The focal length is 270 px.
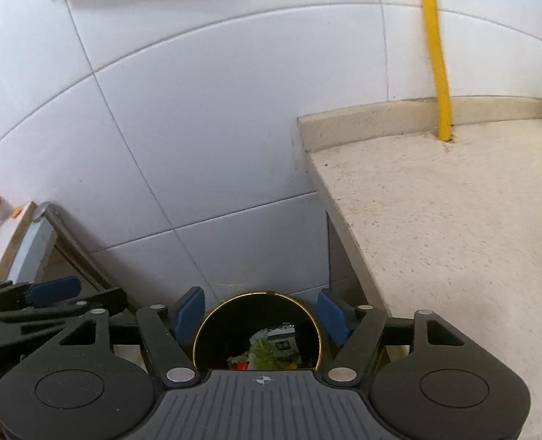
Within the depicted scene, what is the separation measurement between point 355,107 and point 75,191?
14.36 inches

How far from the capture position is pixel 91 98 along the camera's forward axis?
0.751 ft

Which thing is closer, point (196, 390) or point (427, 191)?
point (196, 390)

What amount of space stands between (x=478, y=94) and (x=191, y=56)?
0.40 metres

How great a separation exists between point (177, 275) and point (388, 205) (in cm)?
34.5

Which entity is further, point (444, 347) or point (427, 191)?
point (427, 191)

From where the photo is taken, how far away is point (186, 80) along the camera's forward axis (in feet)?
0.81

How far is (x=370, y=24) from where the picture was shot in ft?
0.77

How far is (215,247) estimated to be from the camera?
407 mm

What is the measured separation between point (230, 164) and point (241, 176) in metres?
0.02

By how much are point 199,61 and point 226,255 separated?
28.3 centimetres

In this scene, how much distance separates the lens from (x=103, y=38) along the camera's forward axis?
7.57 inches

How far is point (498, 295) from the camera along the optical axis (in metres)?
0.15

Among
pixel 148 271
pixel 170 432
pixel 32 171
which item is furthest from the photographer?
pixel 148 271

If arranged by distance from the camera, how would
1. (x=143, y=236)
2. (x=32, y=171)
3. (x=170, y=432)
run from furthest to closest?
(x=143, y=236)
(x=32, y=171)
(x=170, y=432)

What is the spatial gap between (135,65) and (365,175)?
0.852 feet

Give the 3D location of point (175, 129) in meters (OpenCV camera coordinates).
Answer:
(-0.103, -0.100, 0.280)

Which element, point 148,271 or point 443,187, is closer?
point 443,187

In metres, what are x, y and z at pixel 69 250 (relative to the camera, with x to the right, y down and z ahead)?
(-0.297, 0.042, 0.328)

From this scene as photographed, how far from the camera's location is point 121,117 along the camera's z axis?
0.25 m

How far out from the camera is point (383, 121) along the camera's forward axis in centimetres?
30.3

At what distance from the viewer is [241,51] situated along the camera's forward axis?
0.784 feet

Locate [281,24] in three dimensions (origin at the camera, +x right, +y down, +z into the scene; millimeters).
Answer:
(12, -195, 226)
